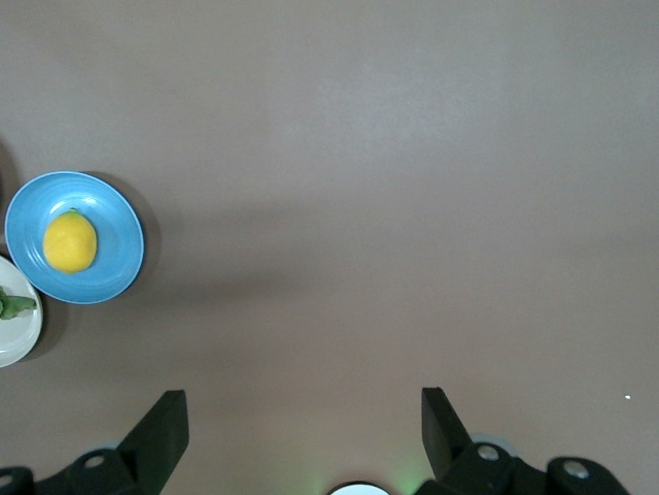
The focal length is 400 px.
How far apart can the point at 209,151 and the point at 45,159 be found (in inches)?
9.56

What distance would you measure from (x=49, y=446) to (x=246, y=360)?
1.263 ft

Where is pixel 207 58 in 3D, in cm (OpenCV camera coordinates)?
(-17.3, -26.5, 55.0)

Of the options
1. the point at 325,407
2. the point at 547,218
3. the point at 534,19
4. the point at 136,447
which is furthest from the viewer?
the point at 325,407

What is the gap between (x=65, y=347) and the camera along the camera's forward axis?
25.34 inches

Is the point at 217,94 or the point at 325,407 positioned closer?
the point at 217,94

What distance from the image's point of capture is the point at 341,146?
57.5 cm

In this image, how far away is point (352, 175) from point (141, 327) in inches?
16.22

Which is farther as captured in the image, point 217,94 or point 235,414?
point 235,414

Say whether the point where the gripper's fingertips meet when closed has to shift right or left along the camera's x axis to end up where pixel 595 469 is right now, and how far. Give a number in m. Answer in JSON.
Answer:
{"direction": "right", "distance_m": 0.074}

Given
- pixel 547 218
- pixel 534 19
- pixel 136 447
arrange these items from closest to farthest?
pixel 136 447 → pixel 534 19 → pixel 547 218

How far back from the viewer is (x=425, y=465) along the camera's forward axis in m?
0.69

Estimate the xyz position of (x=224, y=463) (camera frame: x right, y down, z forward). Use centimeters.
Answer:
(-18.7, 37.4, 69.1)

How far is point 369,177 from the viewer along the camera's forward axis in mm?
585

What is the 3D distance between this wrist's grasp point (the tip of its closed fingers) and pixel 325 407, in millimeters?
543

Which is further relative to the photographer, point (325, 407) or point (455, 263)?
point (325, 407)

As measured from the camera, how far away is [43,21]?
1.771 feet

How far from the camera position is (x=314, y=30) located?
54.2cm

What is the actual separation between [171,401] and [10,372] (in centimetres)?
71.9

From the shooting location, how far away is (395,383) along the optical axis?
65.7 centimetres

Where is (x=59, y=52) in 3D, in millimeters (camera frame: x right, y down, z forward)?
(-379, -273, 548)

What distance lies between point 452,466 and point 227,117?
555 millimetres

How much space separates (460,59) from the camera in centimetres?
55.0

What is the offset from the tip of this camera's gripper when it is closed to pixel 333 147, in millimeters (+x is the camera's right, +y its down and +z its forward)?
(12, -206, 412)

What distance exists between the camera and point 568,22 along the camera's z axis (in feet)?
1.77

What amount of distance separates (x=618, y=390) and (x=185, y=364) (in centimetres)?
72.0

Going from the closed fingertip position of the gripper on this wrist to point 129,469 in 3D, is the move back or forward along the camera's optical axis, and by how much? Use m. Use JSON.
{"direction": "back", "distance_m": 0.057}
